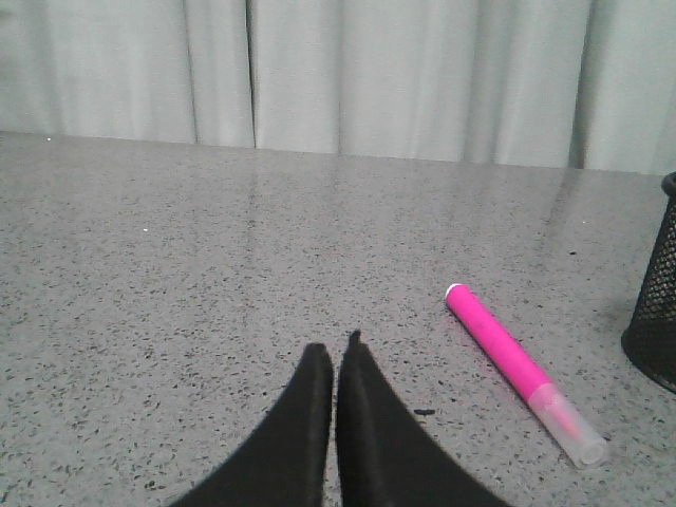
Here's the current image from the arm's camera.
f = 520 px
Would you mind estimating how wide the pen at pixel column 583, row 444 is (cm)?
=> Best guess: 1.6 cm.
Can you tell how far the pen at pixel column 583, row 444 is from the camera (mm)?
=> I'd estimate 210 mm.
